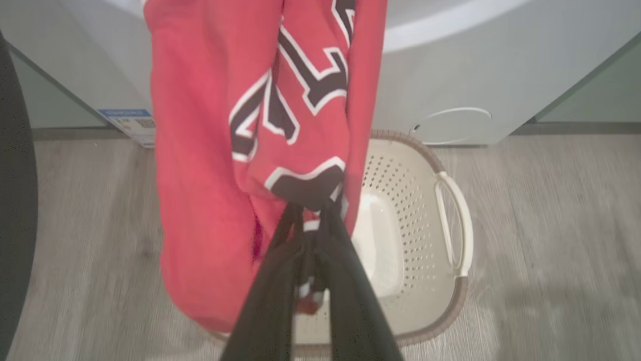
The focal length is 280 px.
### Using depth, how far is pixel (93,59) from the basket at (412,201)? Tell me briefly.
42.1 cm or so.

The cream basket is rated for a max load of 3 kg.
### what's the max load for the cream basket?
The cream basket's max load is 3 kg.

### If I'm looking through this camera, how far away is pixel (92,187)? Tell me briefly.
51.6 cm.

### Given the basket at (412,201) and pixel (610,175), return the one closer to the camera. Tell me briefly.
The basket at (412,201) sits closer.

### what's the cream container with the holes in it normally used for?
holding laundry

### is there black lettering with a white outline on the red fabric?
yes, there is

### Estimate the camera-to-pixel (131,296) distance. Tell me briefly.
It's about 44.4 cm away.

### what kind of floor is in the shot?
It's a greyish wood-look floor.

